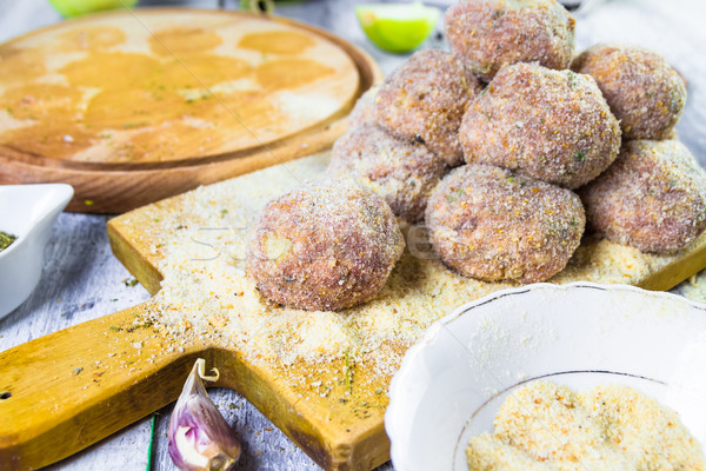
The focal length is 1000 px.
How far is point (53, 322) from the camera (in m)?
0.388
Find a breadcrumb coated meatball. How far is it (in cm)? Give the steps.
Pixel: (503, 224)
Edge pixels: (426, 212), (580, 237)
Size in pixels = sqrt((580 - 426)^2 + (237 - 212)^2) = 156 px
Physical size ≈ 5.8 cm
Depth = focal length * physical size / size in pixels = 1000 * 5.8 / 156 = 37.2 cm
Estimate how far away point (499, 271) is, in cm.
37.4
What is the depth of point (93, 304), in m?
0.397
